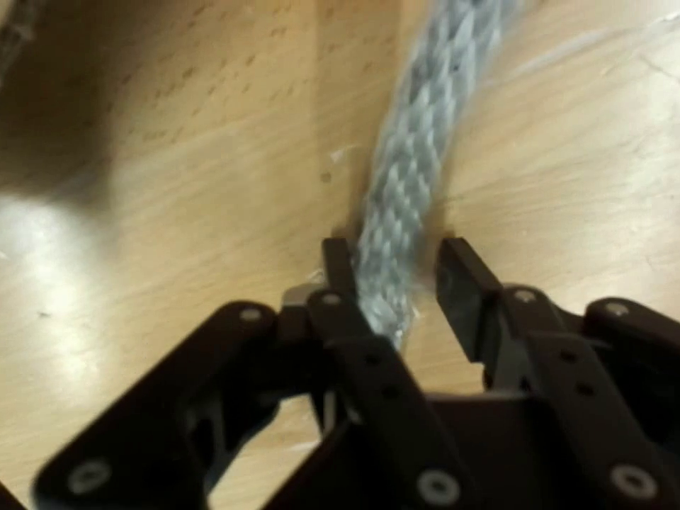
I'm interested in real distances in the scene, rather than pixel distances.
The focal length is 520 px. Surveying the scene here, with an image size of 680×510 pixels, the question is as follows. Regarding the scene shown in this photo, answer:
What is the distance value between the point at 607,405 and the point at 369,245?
85 millimetres

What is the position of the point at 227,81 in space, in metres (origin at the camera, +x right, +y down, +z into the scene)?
(-0.030, -0.045, 0.134)

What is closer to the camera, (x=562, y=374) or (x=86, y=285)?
(x=562, y=374)

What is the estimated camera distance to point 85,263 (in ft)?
0.506

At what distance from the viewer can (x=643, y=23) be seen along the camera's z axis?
0.448ft

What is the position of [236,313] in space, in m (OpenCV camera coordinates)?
(-0.024, 0.014, 0.121)

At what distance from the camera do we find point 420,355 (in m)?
0.182

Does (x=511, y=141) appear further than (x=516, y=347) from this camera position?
Yes

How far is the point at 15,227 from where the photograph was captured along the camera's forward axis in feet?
0.484

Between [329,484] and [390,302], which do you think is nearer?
[329,484]

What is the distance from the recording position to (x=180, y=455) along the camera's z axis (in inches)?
3.23

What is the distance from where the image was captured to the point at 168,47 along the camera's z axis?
0.129 meters

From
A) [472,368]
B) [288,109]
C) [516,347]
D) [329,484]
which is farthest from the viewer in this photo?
[472,368]

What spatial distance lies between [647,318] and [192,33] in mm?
128

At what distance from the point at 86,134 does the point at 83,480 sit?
96 millimetres

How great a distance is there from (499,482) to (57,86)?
136mm

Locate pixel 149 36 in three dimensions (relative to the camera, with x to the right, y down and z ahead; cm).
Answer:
(-4.8, -5.5, 12.8)

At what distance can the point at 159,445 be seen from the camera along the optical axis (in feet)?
0.273

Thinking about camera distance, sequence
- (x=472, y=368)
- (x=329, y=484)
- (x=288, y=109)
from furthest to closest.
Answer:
(x=472, y=368) > (x=288, y=109) > (x=329, y=484)

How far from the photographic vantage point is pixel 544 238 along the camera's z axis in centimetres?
16.2

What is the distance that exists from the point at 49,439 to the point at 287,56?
6.33 inches

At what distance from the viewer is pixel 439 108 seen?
5.55 inches
